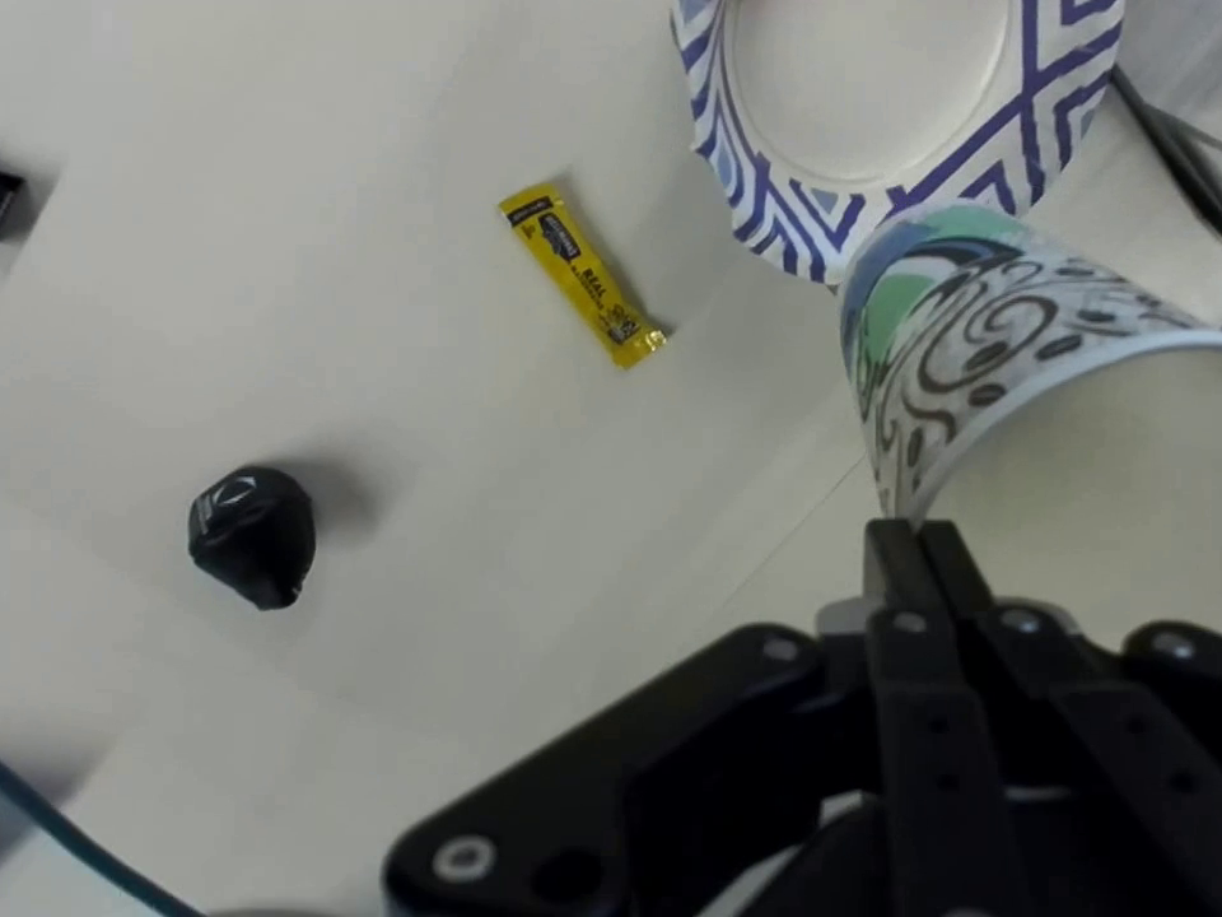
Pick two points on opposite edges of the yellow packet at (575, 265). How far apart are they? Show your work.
True size ≈ 10.5 cm
Endpoints: (522, 192), (643, 357)
Apparent size = √((643 - 522)² + (357 - 192)²) = 205 px
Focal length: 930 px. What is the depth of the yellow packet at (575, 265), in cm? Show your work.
Distance = focal length × true size / apparent size = 930 × 10.5 / 205 = 47.6 cm
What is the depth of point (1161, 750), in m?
0.093
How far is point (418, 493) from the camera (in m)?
0.511
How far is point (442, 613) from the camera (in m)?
0.571
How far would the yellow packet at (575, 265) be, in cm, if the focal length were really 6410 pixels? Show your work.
Distance = focal length × true size / apparent size = 6410 × 10.5 / 205 = 328.3 cm
